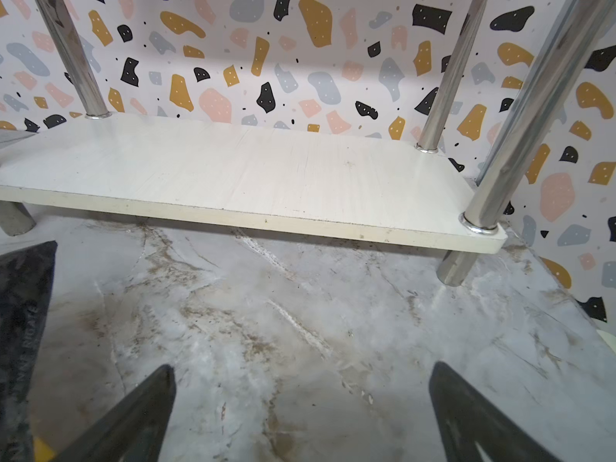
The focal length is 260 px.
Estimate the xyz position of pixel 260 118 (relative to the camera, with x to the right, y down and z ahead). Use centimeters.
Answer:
(-8.4, -18.6, 45.8)

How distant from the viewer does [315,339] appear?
20.9 cm

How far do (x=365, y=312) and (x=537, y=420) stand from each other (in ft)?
0.420

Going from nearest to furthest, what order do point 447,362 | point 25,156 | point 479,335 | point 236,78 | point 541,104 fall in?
1. point 541,104
2. point 447,362
3. point 479,335
4. point 25,156
5. point 236,78

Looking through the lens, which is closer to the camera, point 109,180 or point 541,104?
point 541,104

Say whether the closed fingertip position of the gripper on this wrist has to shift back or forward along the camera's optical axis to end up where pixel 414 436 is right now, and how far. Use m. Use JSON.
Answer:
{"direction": "forward", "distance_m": 0.072}

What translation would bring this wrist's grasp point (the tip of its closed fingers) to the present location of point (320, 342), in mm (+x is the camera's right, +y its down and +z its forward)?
(13, 33, 112)

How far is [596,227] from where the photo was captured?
314 millimetres

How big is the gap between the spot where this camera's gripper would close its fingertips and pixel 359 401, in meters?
0.110

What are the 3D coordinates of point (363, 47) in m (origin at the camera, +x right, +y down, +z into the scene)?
(0.083, -0.257, 0.390)

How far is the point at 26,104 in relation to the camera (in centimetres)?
46.8

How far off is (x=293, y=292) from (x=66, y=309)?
187 mm

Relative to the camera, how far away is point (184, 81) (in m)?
0.432

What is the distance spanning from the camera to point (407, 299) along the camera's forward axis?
0.806ft

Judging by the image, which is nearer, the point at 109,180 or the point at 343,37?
the point at 109,180

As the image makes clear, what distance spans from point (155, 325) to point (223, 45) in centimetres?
39.2

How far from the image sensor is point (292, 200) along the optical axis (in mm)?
237

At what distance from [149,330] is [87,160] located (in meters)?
0.183

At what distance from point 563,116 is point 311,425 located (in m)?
0.485

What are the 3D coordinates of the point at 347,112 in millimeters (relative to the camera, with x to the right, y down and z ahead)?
(66, -189, 443)

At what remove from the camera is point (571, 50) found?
15.1 cm

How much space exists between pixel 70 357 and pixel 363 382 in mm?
211

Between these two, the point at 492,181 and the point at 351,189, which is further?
the point at 351,189

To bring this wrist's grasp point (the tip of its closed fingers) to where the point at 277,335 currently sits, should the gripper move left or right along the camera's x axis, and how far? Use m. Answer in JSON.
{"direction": "left", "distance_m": 0.021}

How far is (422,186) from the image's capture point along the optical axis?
273 mm

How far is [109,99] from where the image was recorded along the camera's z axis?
456 mm

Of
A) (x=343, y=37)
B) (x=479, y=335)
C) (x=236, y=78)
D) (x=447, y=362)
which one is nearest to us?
(x=447, y=362)
